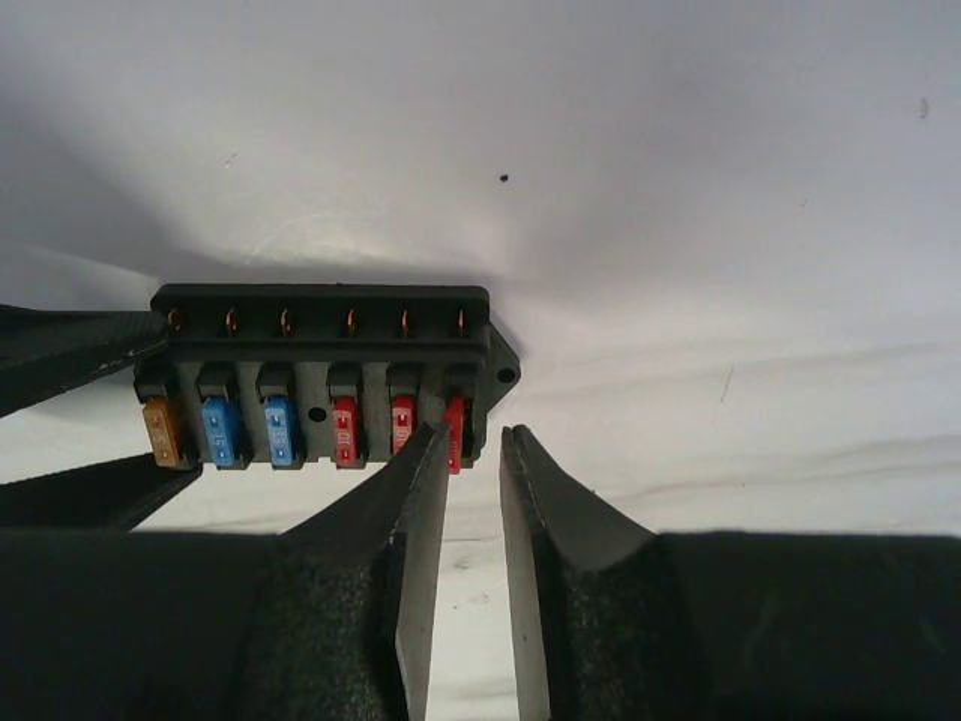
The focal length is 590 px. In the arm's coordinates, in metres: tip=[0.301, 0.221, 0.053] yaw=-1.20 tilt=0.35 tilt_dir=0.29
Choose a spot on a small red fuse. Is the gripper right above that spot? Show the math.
Small red fuse: at (455, 413)
Where the gripper would land: (462, 410)
Gap right in the picture ≈ -0.002 m
Gap up in the picture ≈ 0.001 m
Picture right, in the arm's axes = (cos(yaw), sin(yaw)) = (cos(-1.20), sin(-1.20)) = (0.362, -0.932)
Picture up, in the arm's axes = (-sin(yaw), cos(yaw)) = (0.932, 0.362)
Move = gap right · picture right + gap up · picture up = -0.002 · (0.362, -0.932) + 0.001 · (0.932, 0.362) = (0.000, 0.002) m
New position = tip + move = (0.301, 0.221) + (0.000, 0.002) = (0.301, 0.223) m
Distance to move = √(0.000² + 0.002²) = 0.002 m
Lined up (within 0.02 m)? 0.002 < 0.02, so yes
